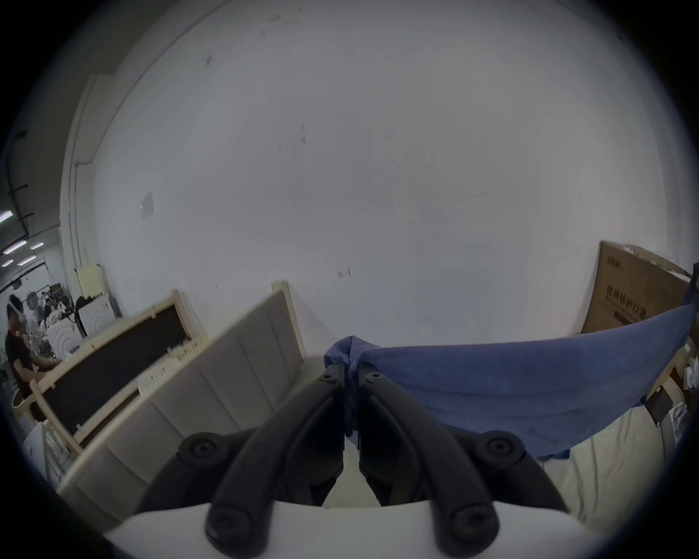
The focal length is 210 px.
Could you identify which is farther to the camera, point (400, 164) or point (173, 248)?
point (173, 248)

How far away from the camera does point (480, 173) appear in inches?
21.55

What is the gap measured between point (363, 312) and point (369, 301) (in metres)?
0.058

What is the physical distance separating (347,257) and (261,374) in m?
0.519

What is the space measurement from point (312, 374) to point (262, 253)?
559 mm

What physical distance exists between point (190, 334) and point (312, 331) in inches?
37.30

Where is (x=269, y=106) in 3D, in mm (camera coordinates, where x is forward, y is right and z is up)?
(611, -330, 715)

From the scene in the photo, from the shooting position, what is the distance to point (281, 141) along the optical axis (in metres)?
0.657

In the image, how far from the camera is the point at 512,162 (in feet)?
1.630

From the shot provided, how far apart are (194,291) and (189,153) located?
31.76 inches

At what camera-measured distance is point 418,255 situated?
2.298ft

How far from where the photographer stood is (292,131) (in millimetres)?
636

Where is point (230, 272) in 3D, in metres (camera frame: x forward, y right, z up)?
(0.917, -0.587, 0.038)

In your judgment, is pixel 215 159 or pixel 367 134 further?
pixel 215 159

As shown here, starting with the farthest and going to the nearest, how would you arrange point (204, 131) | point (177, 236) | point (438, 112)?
1. point (177, 236)
2. point (204, 131)
3. point (438, 112)

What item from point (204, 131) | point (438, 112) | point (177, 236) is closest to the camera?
point (438, 112)

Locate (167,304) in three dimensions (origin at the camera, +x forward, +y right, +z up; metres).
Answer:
(0.958, -1.139, -0.152)

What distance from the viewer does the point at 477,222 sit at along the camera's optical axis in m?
0.610

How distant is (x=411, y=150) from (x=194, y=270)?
1.231 meters

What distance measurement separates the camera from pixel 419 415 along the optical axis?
0.199 ft

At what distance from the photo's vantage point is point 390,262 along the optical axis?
732 mm

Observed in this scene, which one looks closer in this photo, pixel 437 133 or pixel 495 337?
pixel 437 133

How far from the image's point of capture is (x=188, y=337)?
1.099 metres
